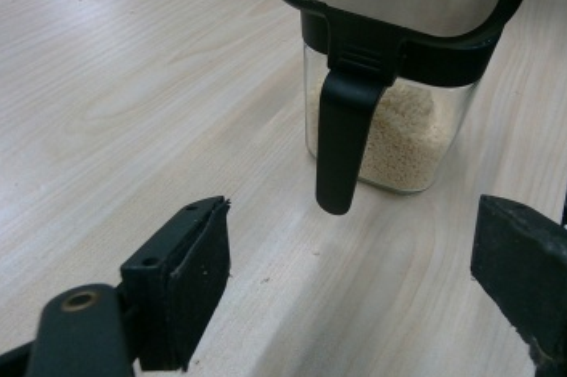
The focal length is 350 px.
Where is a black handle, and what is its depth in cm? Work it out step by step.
Location: (350, 90)
Endpoints: (318, 136), (363, 149)
Size in the image = √((363 − 318)² + (149 − 136)²) = 47 px
Actual size ≈ 1.6 cm
Depth = focal length × actual size ÷ size in the image = 350 × 1.6 ÷ 47 = 11.9 cm
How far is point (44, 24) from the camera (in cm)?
27.2
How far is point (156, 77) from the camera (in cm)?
23.3
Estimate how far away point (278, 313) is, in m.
0.140
